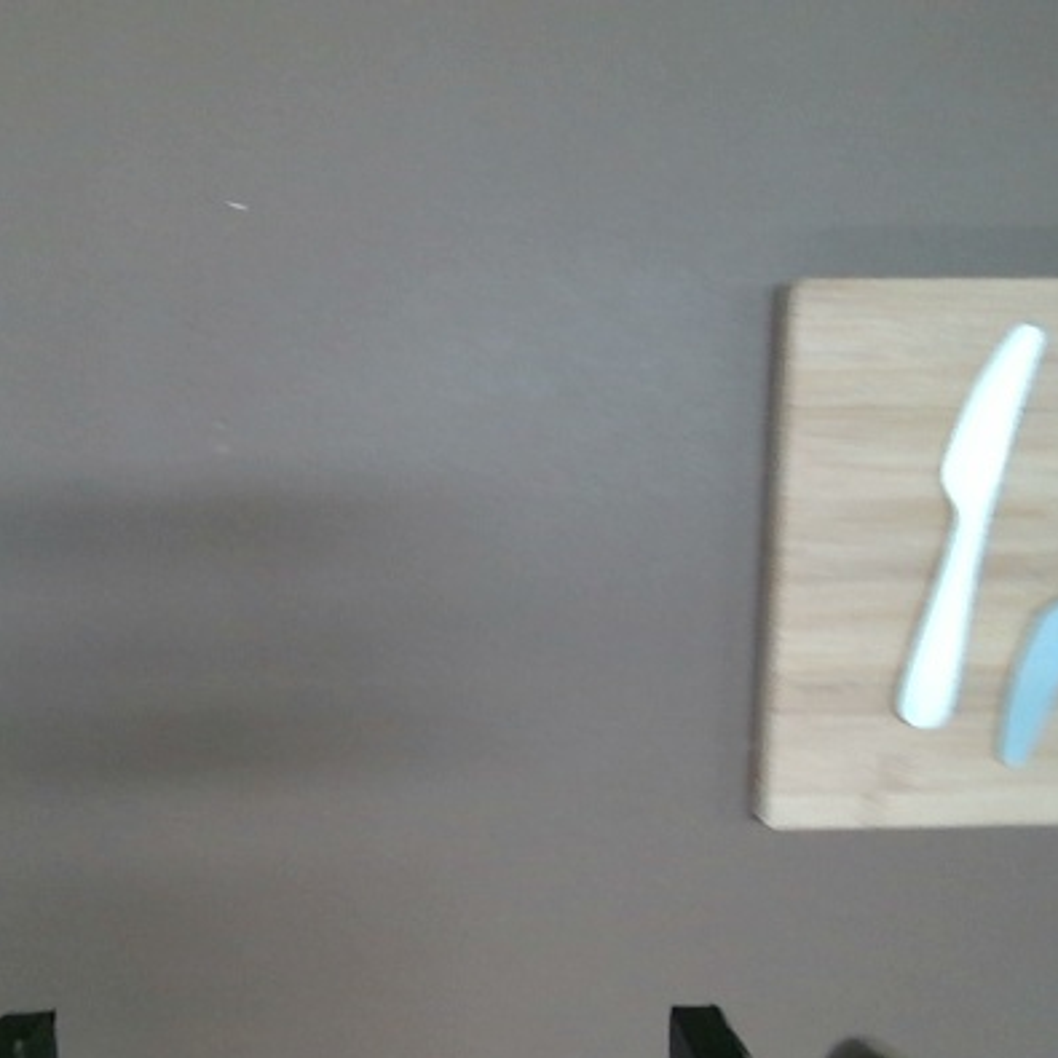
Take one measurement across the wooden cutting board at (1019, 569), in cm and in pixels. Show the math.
Actual size ≈ 23.7 cm
Endpoints: (1019, 279), (1019, 823)
Size in the image = 823 - 279 = 544 px
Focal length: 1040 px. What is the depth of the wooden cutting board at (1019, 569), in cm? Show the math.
Depth = focal length * actual size / size in the image = 1040 * 23.7 / 544 = 45.3 cm
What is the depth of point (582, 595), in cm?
45.3
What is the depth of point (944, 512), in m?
0.44
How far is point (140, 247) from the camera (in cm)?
42.0
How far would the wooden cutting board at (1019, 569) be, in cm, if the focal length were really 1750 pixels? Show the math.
Depth = focal length * actual size / size in the image = 1750 * 23.7 / 544 = 76.2 cm
